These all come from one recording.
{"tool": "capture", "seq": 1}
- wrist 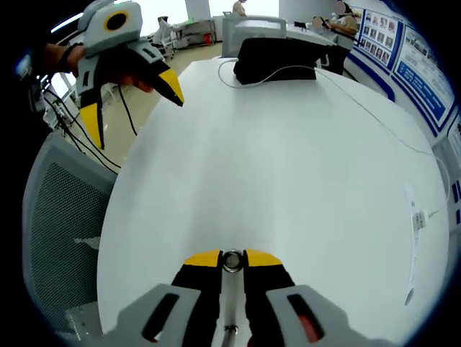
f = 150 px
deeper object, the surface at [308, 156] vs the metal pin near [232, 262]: the surface at [308, 156]
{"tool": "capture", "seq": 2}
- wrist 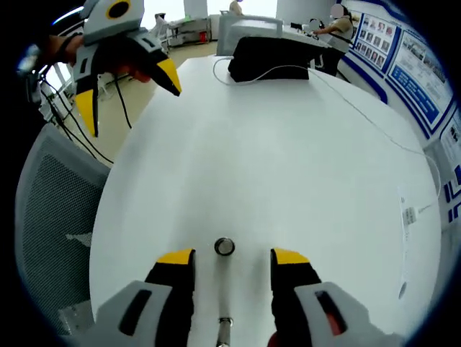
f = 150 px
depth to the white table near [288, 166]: 20.2 cm
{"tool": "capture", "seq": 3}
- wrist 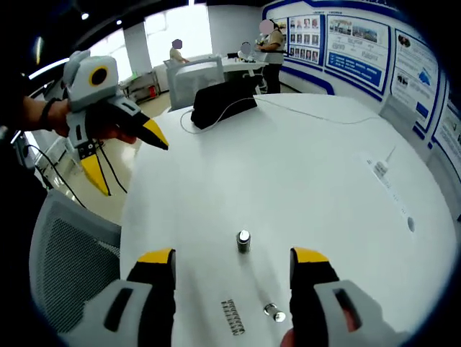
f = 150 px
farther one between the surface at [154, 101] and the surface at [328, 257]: the surface at [154, 101]
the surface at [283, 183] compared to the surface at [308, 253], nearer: the surface at [308, 253]
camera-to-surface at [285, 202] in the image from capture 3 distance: 23.8 cm
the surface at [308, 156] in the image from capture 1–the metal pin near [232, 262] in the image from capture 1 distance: 17.7 cm
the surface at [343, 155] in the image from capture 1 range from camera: 19.9 cm
